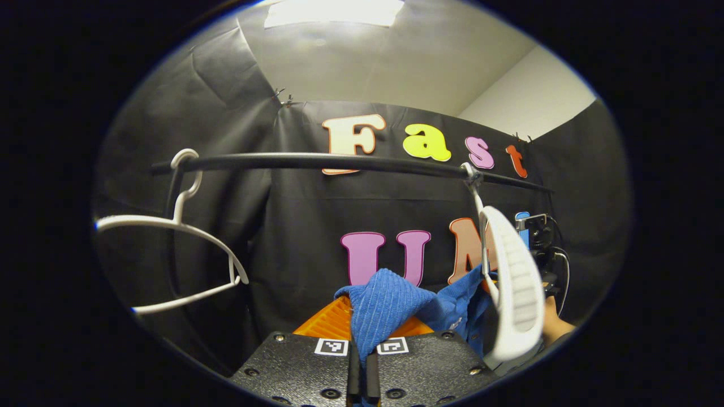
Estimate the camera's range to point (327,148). Its depth is about 0.647 m.
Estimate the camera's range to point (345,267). Its depth is about 0.551 m.
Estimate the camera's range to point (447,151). Its depth is about 0.710 m.
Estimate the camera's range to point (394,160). Its depth is about 0.174 m.
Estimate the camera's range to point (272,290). Its depth is about 0.484 m.
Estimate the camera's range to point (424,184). Its depth is about 0.652 m.
